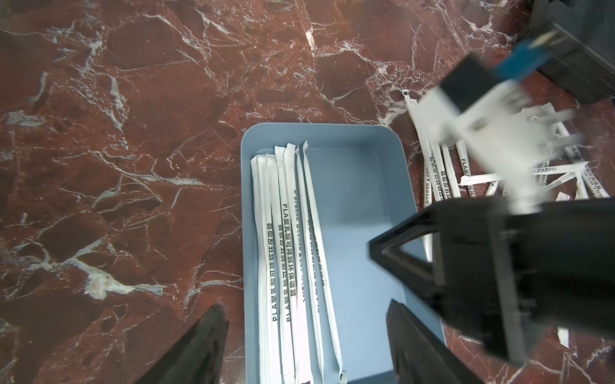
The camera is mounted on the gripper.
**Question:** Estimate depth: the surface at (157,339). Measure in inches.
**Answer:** Estimated at 7.6 in.

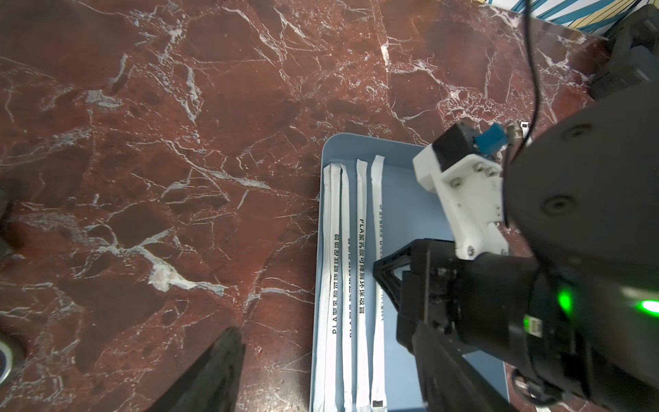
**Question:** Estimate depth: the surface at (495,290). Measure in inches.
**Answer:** Estimated at 5.3 in.

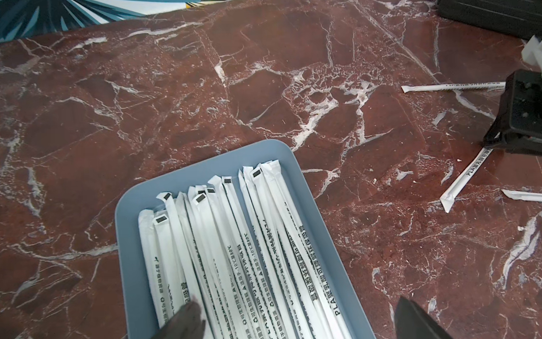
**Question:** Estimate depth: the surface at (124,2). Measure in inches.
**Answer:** Estimated at 17.7 in.

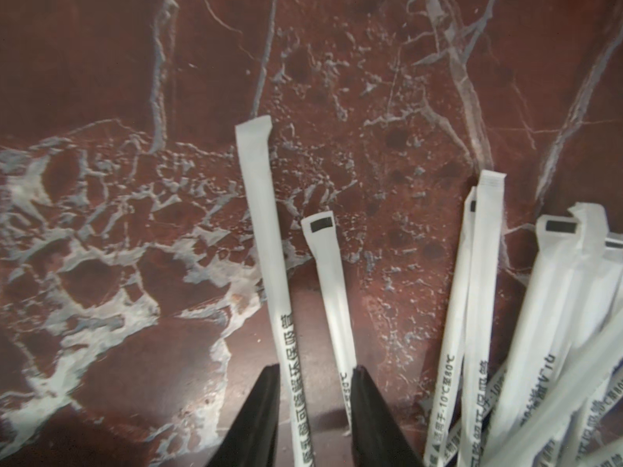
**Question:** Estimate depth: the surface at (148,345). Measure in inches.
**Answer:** Estimated at 5.0 in.

